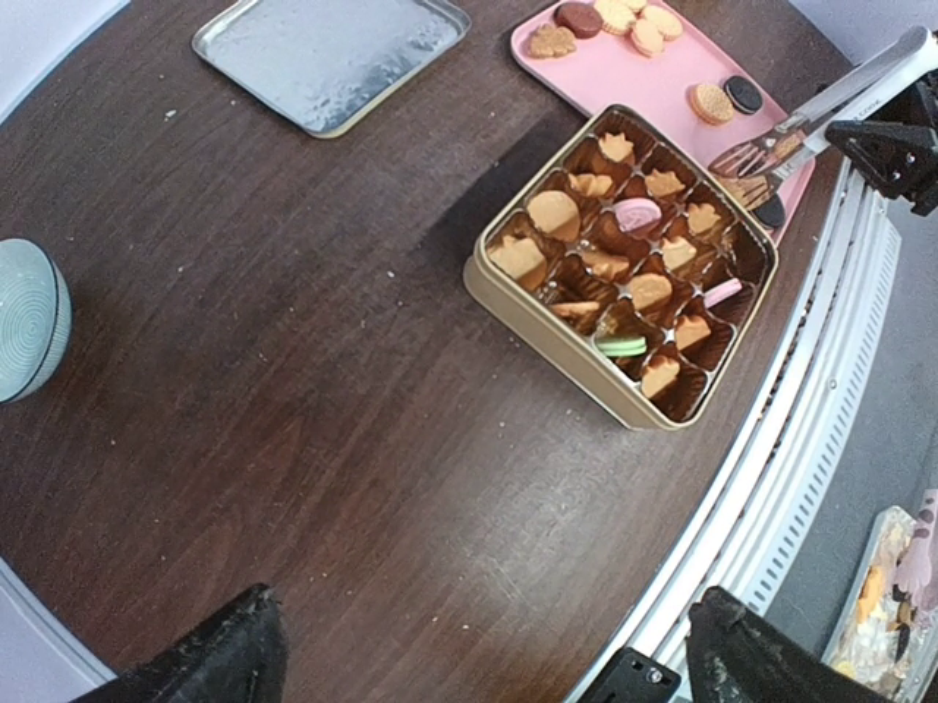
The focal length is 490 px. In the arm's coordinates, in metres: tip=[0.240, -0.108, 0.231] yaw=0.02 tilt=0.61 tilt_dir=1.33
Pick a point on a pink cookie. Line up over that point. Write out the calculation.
Pink cookie: at (636, 213)
Where the gripper would land: (425, 503)
Gap right in the image ≈ 0.141 m
Gap up in the image ≈ 0.197 m
Image right, in the arm's axes = (cos(yaw), sin(yaw)) = (cos(0.02), sin(0.02)) = (1.000, 0.020)
Image up, in the arm's axes = (-sin(yaw), cos(yaw)) = (-0.020, 1.000)
Move = gap right * image right + gap up * image up = 0.141 * (1.000, 0.020) + 0.197 * (-0.020, 1.000) = (0.137, 0.200) m
New position = tip + move = (0.240, -0.108) + (0.137, 0.200) = (0.377, 0.092) m
Distance to move = sqrt(0.137^2 + 0.200^2) = 0.242 m
Lined up before the move (within 0.02 m)? 0.242 >= 0.02, so no
